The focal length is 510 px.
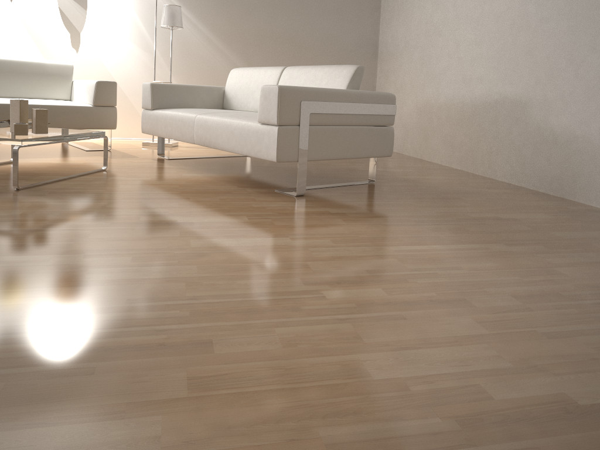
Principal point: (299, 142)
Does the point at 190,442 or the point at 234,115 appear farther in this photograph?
the point at 234,115

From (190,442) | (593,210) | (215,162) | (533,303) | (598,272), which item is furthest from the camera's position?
(215,162)

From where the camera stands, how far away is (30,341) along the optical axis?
105cm

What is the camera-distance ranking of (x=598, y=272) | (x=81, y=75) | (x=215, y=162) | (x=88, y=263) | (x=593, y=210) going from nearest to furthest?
(x=88, y=263) → (x=598, y=272) → (x=593, y=210) → (x=215, y=162) → (x=81, y=75)

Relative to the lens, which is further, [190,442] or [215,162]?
[215,162]

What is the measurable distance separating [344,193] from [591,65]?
5.12ft

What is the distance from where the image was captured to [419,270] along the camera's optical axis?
161 cm

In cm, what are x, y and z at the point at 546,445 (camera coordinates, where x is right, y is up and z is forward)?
(39, -47, 80)

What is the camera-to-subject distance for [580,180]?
2.94 metres

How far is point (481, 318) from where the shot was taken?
1271 mm

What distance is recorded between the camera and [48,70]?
14.5 feet

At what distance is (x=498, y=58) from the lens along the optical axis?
12.2 feet

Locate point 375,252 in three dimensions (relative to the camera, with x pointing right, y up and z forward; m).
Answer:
(0.26, -0.38, 1.78)

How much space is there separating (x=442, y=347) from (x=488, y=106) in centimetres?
301

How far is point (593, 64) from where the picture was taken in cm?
287

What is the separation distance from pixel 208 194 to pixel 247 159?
154cm

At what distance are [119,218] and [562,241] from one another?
1.78 meters

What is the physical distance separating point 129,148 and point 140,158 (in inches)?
26.8

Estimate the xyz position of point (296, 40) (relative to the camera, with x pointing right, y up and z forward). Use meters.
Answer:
(-0.04, 1.13, 5.65)

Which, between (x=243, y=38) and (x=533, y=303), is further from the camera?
(x=243, y=38)

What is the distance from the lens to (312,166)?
3911 millimetres

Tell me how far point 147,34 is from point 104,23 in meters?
0.42

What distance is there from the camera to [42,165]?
3.33 metres
